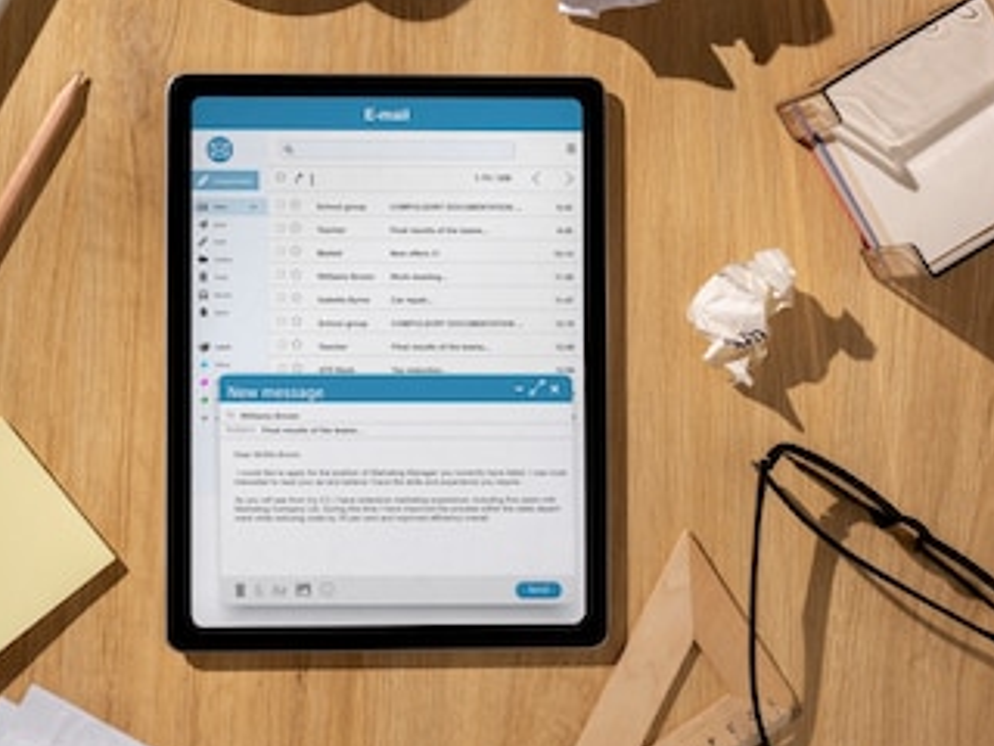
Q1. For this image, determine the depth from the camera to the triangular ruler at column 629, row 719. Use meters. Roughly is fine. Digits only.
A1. 1.3

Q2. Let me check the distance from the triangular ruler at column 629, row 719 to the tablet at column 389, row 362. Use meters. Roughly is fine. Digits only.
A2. 0.2

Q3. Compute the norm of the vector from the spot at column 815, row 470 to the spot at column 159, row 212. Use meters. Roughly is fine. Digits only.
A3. 0.3

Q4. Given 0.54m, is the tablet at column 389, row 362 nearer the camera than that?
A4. No

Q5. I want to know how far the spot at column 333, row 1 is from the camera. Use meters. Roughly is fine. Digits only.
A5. 1.3

